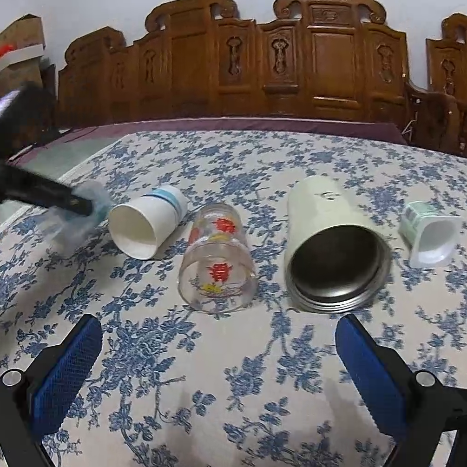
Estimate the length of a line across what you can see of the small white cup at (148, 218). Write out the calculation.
Actual size ≈ 5.8 cm
Edges: (128, 202), (169, 235)
Size in pixels = √((169 − 128)² + (235 − 202)²) = 53 px
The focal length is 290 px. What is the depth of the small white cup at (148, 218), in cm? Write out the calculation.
Distance = focal length × actual size ÷ size in pixels = 290 × 5.8 ÷ 53 = 31.7 cm
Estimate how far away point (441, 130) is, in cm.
58.3
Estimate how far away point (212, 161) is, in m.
0.54
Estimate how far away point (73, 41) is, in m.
1.42
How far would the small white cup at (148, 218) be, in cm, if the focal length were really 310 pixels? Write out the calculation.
Distance = focal length × actual size ÷ size in pixels = 310 × 5.8 ÷ 53 = 33.9 cm
